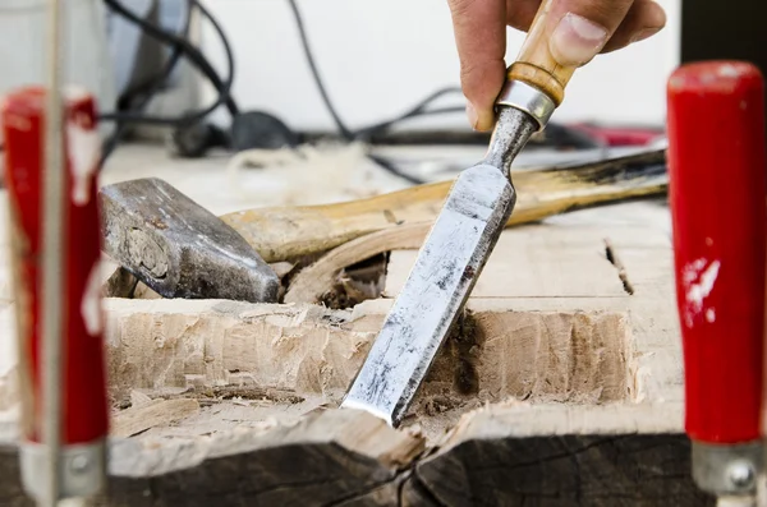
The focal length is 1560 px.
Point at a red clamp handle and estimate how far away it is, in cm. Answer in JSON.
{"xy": [721, 242], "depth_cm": 46.9}
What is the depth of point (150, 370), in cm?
67.0
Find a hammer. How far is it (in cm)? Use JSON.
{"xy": [315, 230], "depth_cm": 78.8}
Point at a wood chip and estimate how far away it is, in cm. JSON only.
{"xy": [151, 415], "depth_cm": 64.1}
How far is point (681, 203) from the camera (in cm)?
47.2
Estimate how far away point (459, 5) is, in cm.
71.3
